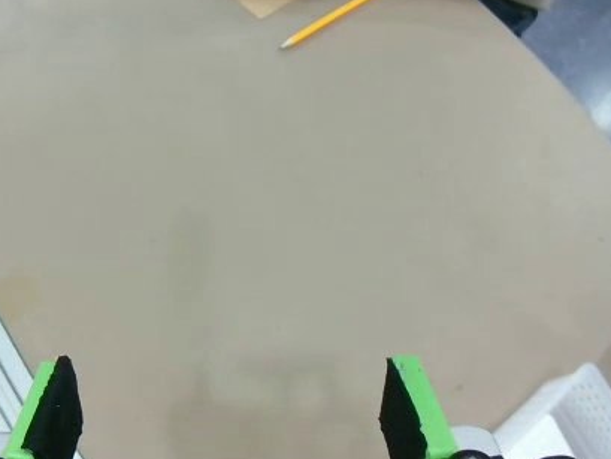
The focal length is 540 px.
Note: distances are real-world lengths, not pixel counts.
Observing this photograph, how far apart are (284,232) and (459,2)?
0.33 metres

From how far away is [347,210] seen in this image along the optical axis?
1.579ft

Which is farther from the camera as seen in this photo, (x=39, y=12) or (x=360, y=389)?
(x=39, y=12)

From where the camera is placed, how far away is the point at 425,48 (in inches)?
21.07

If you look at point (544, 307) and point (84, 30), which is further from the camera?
point (84, 30)

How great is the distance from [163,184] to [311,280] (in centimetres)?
15.8

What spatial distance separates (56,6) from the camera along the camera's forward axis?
0.53 m

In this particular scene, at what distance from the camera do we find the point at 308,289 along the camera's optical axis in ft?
1.51

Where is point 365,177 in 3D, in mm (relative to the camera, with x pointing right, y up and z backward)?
(55, 47, -491)

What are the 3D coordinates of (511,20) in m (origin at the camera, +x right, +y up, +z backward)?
(0.346, 0.337, -0.807)

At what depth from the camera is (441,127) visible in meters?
0.51

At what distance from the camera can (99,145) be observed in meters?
0.49

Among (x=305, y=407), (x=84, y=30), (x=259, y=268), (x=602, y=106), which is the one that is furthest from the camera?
(x=602, y=106)

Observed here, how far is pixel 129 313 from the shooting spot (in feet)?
1.46

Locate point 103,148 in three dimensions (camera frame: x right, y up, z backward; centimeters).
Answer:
(-19.0, 7.7, -48.6)

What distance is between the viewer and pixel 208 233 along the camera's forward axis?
1.538 ft

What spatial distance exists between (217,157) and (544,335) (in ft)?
1.12

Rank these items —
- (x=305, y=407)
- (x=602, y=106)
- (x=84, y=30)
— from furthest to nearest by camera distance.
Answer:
(x=602, y=106) → (x=84, y=30) → (x=305, y=407)

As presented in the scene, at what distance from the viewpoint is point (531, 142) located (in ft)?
1.68

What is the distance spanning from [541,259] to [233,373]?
0.974ft

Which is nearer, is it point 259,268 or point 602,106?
point 259,268

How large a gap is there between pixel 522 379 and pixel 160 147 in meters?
0.39

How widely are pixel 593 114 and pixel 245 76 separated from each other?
1.45m
